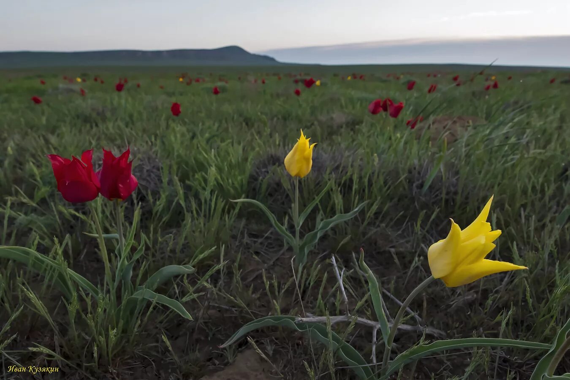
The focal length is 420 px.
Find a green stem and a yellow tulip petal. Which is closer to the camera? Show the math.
Green stem: pixel (400, 318), depth ≈ 34.8 cm
Yellow tulip petal: pixel (477, 272), depth ≈ 31.3 cm
Comparison: 31.3 < 34.8
Answer: yellow tulip petal
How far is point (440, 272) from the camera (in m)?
0.325
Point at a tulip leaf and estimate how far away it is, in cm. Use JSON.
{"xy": [375, 298], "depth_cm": 38.5}
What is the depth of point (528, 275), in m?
0.512
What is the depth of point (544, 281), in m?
0.513
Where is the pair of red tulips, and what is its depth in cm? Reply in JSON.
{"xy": [90, 180], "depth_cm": 42.6}
